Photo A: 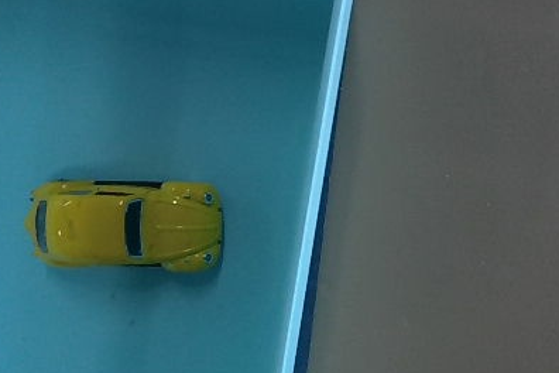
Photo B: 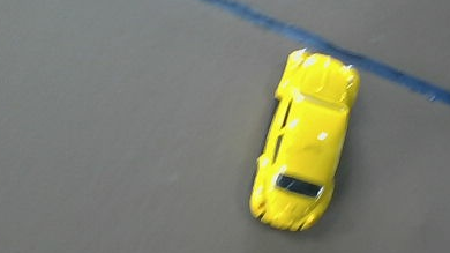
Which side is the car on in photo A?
left
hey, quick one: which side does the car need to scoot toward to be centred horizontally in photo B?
left
